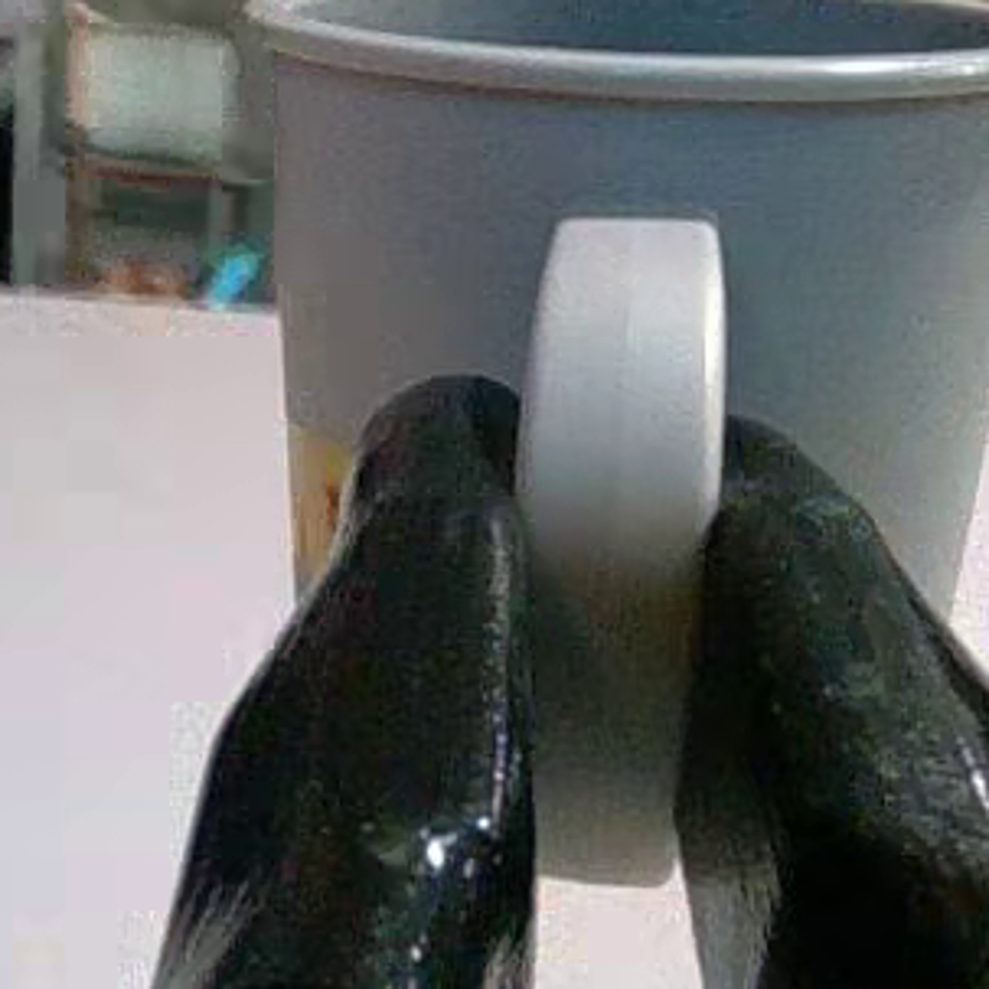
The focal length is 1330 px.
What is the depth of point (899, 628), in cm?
6.8
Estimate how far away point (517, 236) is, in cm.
10.7
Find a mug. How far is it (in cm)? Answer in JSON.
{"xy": [667, 207], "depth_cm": 10.3}
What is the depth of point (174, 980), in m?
0.060
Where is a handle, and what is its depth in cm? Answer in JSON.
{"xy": [625, 363], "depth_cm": 8.2}
